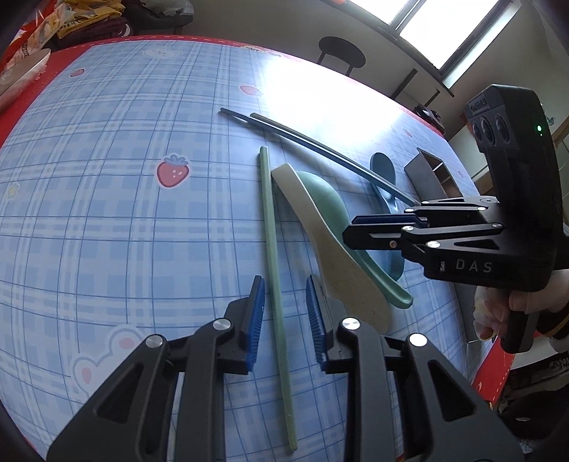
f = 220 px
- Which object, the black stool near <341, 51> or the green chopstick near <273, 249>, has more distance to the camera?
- The black stool
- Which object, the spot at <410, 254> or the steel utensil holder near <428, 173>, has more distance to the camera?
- The steel utensil holder near <428, 173>
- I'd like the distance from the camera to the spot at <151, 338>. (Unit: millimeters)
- 64 mm
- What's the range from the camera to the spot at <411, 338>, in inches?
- 2.5 in
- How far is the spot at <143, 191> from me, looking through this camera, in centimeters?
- 12.7 cm
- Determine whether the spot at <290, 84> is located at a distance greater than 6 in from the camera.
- Yes
